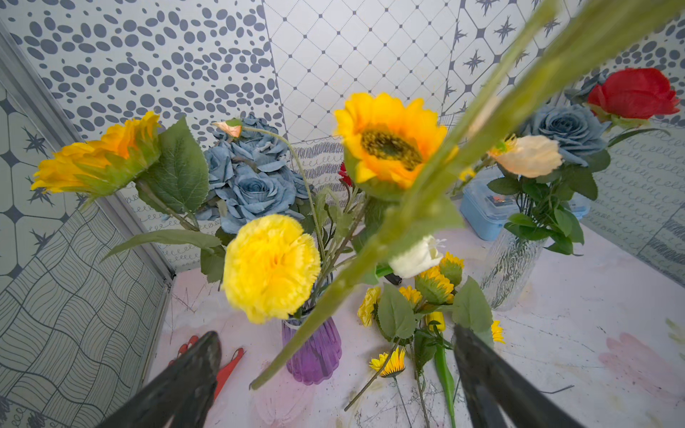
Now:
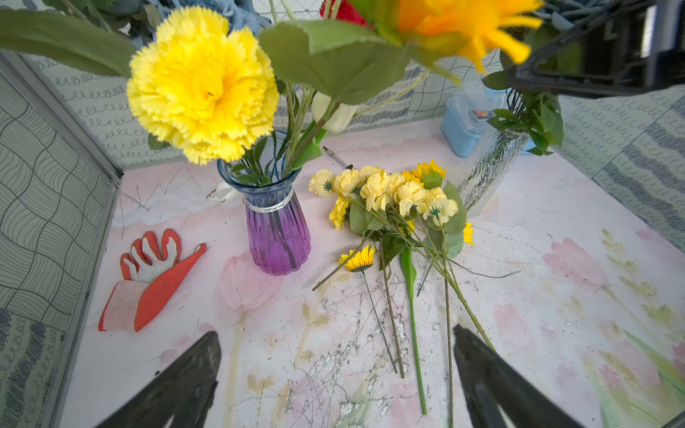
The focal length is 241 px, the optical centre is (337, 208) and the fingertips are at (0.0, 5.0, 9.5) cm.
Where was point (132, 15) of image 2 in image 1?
[208, 204]
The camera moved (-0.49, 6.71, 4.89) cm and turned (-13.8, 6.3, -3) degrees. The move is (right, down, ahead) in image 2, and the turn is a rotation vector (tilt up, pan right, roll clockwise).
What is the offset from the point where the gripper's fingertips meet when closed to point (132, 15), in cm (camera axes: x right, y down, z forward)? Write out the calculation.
Match in image 1: (208, 204)
Lens distortion: small, but non-square pixels can throw off triangulation
Depth by eye ≈ 18.2 cm
Right of the camera ≈ -15.6 cm
Down from the camera ≈ -13.7 cm
From the fingertips = (right, down, depth) − fingertips = (-15.6, -13.7, 18.2) − (0.0, 5.0, 9.5) = (-15.6, -18.7, 8.7) cm
Between the fingers? no
